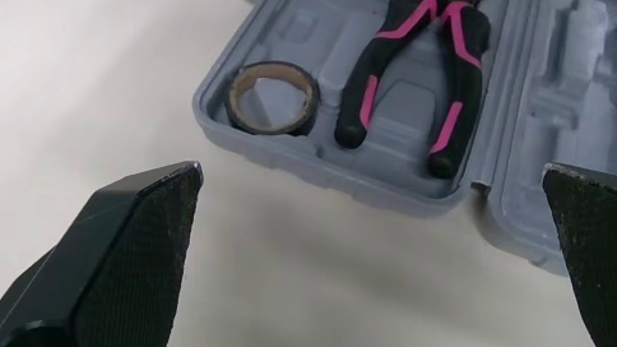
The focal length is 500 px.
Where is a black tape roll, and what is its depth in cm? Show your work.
Location: (269, 69)
Edge pixels: (226, 98), (319, 98)
Size in pixels = 319 - 226 = 93 px
Actual size ≈ 4.1 cm
Distance from the camera = focal length × actual size / size in pixels = 500 × 4.1 / 93 = 22.0 cm
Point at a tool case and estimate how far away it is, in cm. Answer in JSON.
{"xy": [573, 12], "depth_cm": 26.2}
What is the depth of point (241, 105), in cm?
22.5
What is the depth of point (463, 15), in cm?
24.2
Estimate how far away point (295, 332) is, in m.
0.179
